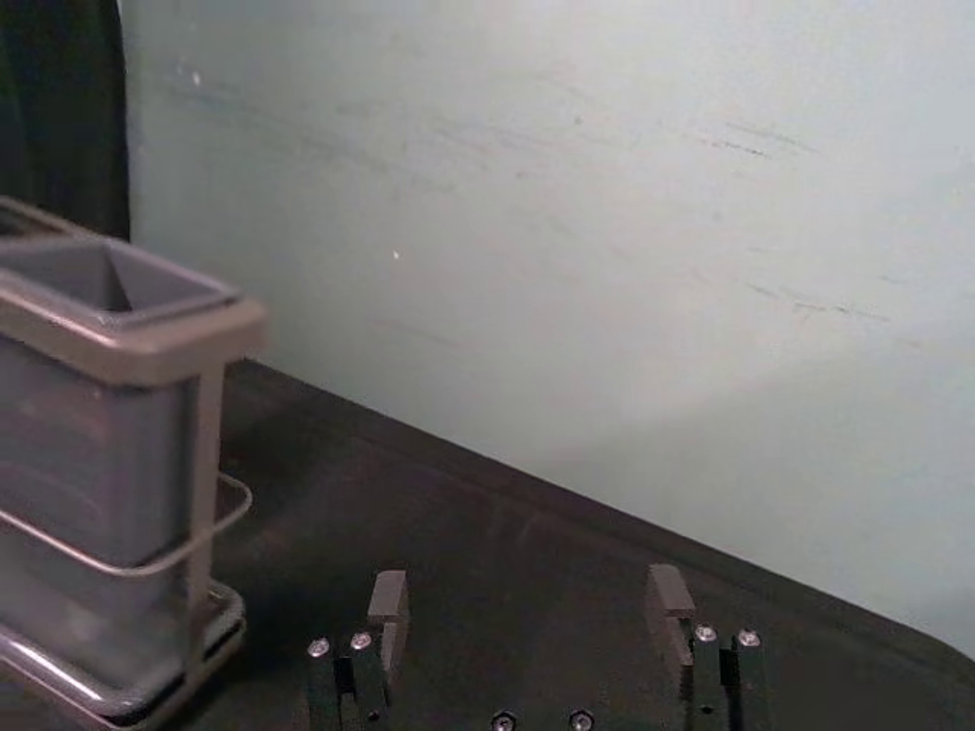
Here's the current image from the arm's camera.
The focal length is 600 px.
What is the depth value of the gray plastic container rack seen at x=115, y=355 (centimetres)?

15.9 cm

